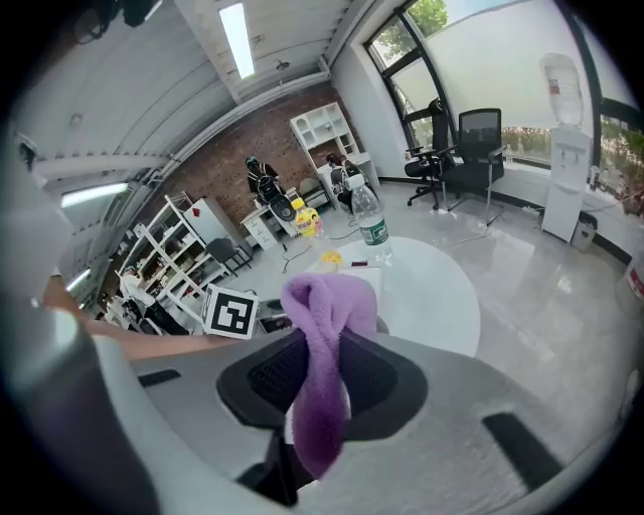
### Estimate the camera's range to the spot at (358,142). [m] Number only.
3.034

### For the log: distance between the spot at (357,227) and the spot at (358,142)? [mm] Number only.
2459

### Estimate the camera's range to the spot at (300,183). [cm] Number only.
311.5

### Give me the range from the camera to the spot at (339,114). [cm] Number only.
248.9

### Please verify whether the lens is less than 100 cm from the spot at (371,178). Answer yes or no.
No.

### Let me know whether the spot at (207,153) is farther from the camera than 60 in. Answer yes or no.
Yes.

